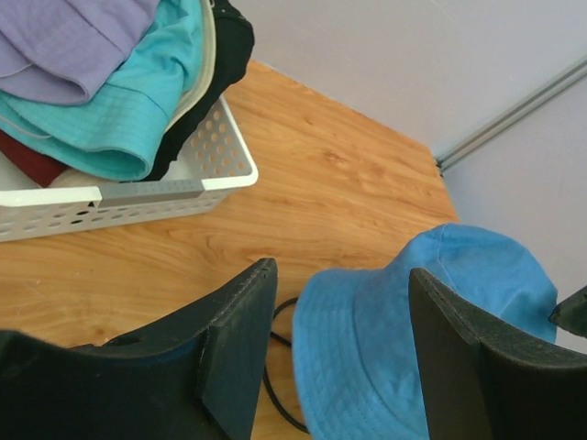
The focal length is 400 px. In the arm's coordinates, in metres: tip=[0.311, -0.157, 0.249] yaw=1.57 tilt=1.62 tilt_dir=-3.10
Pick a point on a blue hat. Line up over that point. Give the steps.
Blue hat: at (358, 380)
Spot straight below the gripper: (128, 419)
Error right in the picture ~ 0.100 m
Error up in the picture ~ 0.016 m
Picture right, in the arm's axes = (cos(yaw), sin(yaw)) = (cos(1.57), sin(1.57)) = (0.001, 1.000)
Picture up, in the arm's axes = (-sin(yaw), cos(yaw)) = (-1.000, 0.001)
Move = error right * picture right + error up * picture up = 0.100 * (0.001, 1.000) + 0.016 * (-1.000, 0.001) = (-0.016, 0.100) m
Target = tip + move = (0.311, -0.157) + (-0.016, 0.100) = (0.295, -0.057) m
Distance to move = sqrt((-0.016)**2 + 0.100**2) = 0.101 m
Lined up before moving (within 0.02 m)? 0.101 >= 0.02, so no
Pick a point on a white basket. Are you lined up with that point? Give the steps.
White basket: at (9, 210)
Spot straight below the gripper: (128, 419)
Error right in the picture ~ -0.124 m
Error up in the picture ~ 0.073 m
Picture right, in the arm's axes = (cos(yaw), sin(yaw)) = (cos(1.57), sin(1.57)) = (0.001, 1.000)
Picture up, in the arm's axes = (-sin(yaw), cos(yaw)) = (-1.000, 0.001)
Move = error right * picture right + error up * picture up = -0.124 * (0.001, 1.000) + 0.073 * (-1.000, 0.001) = (-0.073, -0.124) m
Target = tip + move = (0.311, -0.157) + (-0.073, -0.124) = (0.238, -0.281) m
Distance to move = sqrt((-0.073)**2 + (-0.124)**2) = 0.144 m
Lined up (within 0.02 m)? 0.144 >= 0.02, so no
